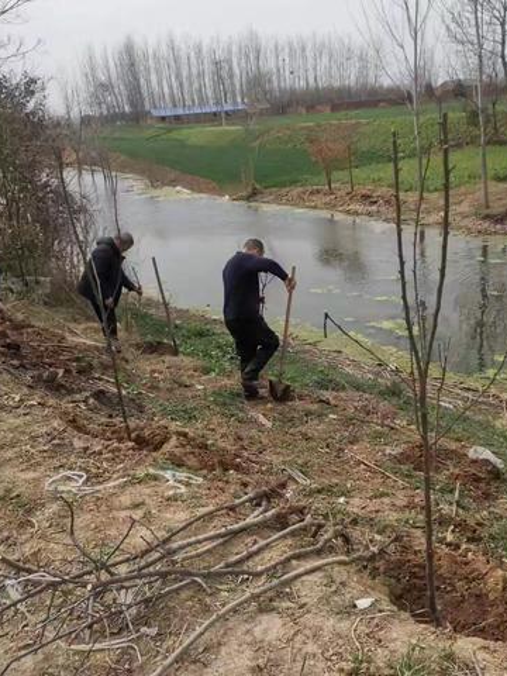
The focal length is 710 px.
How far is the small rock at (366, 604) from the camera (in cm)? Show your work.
Edge pixels: (355, 605), (375, 600)
Physical span: about 10.2 cm
Apparent span = sqrt((375 - 355)^2 + (605 - 600)^2) = 21 px
Depth = focal length * physical span / apparent span = 710 * 10.2 / 21 = 344.9 cm
